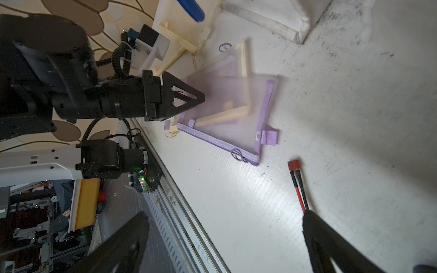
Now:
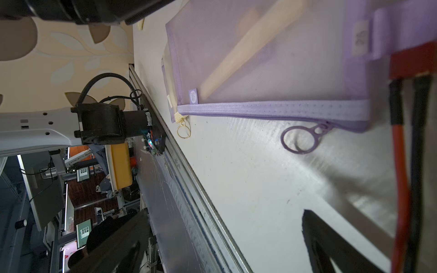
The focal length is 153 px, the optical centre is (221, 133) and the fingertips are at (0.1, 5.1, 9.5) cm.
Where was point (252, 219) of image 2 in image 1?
[244, 244]
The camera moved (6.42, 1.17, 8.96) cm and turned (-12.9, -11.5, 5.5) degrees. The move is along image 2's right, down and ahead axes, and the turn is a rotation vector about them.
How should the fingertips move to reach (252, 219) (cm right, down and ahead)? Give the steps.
Match in image 1: (244, 244)
Lens distortion: small
With the camera's turn undone = (244, 244) rotated by (12.9, 11.5, -5.5) degrees = (280, 199)
Shift in x = 280 − 252 = 28 px
Pixels from centre = 280 − 221 = 59 px
Depth = (focal length × move right − pixels from centre × move ahead) ÷ shift = (153 × 6.42 − 59 × 8.96) ÷ 28 = (982.26 − 528.64) ÷ 28 = 453.62 ÷ 28 = 16.2 cm
Right of the camera ≈ 3.2 cm
Down from the camera ≈ 8.5 cm
Offset = (right, down, depth) − fingertips = (3.2, 8.5, 16.2) − (0.1, 5.1, 9.5) = (3.1, 3.4, 6.7) cm
If I closed now, would that point be between the fingertips? no
